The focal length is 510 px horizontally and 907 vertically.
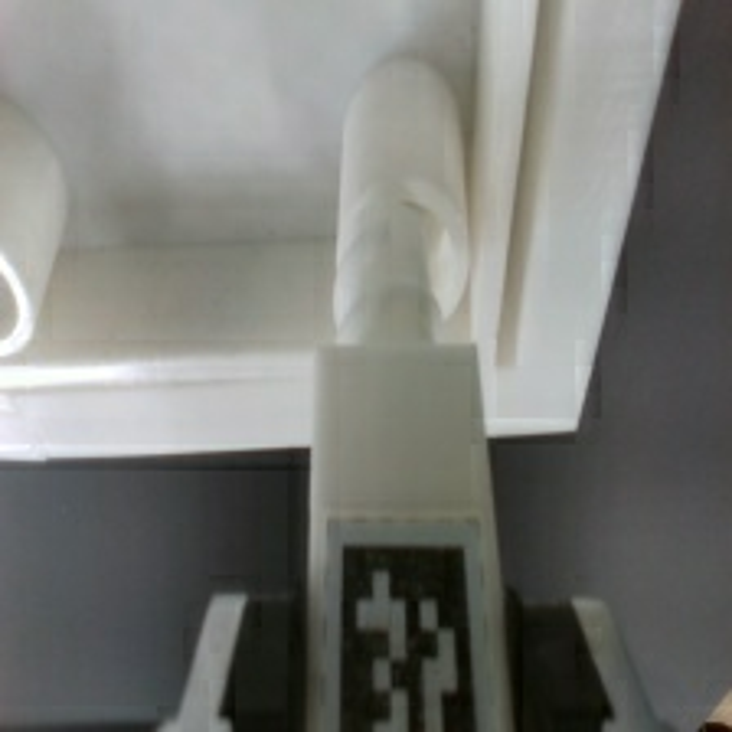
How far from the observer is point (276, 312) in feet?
0.496

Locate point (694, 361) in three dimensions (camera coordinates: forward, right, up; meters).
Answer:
(0.192, 0.119, 0.000)

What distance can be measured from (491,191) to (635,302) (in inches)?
3.35

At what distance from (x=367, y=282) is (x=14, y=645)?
0.350 meters

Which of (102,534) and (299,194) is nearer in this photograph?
(299,194)

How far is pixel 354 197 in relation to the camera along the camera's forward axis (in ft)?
0.401

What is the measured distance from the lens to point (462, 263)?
0.127 m

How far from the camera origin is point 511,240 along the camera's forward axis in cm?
13.7

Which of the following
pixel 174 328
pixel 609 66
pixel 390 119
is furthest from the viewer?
pixel 174 328

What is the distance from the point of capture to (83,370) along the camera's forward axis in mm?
151

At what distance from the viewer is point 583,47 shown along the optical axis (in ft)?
0.336

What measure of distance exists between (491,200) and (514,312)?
0.084 feet

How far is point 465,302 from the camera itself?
14.2 centimetres

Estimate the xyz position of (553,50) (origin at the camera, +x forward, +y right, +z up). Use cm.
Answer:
(10.6, 3.7, 3.6)

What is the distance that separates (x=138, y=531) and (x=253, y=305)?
14.5cm

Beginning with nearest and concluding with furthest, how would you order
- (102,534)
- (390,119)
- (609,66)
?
1. (609,66)
2. (390,119)
3. (102,534)

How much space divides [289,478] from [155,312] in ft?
0.303

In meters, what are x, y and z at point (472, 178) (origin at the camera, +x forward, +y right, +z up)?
(0.136, 0.026, 0.027)

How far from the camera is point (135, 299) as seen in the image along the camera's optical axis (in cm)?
15.6

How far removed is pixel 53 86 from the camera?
13.7cm

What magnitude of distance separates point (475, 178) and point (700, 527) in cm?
18.9

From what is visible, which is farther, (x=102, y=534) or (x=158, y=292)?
(x=102, y=534)

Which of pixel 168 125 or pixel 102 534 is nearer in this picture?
pixel 168 125
